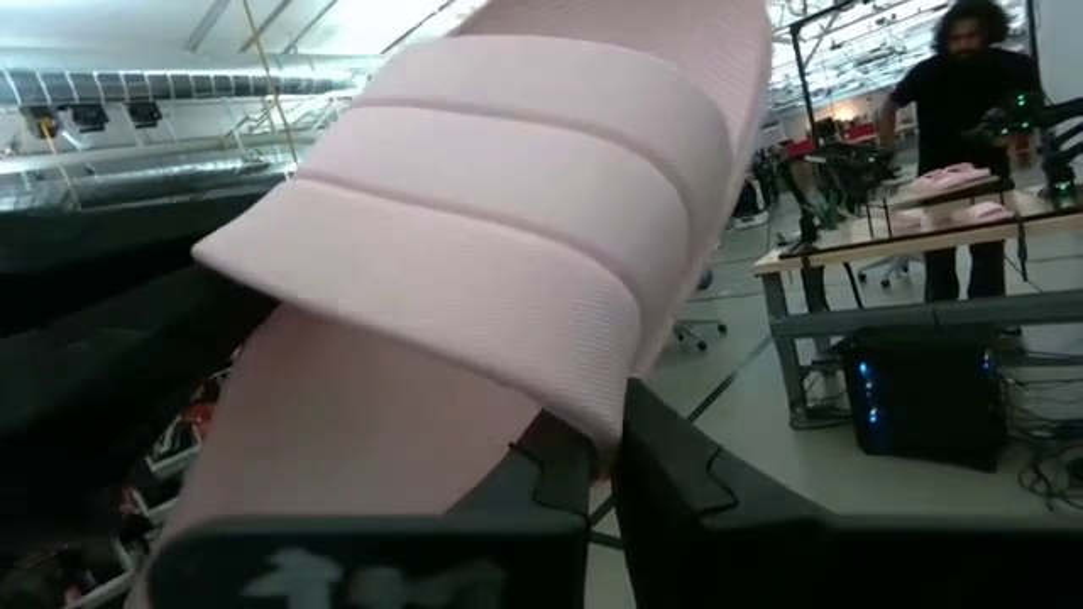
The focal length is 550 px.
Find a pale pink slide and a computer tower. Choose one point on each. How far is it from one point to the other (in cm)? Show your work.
Pale pink slide: at (479, 242), depth ≈ 10.0 cm
Computer tower: at (923, 379), depth ≈ 208.5 cm
Difference in the image plane ≈ 149.3 cm
Depth difference = 208.5 - 10.0 = 198.5 cm
Distance = sqrt(difference in the image plane^2 + depth difference^2) = sqrt(149.3^2 + 198.5^2) = 248.4 cm
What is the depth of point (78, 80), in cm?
301.2
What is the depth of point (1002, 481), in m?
1.877
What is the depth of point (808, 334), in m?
2.472
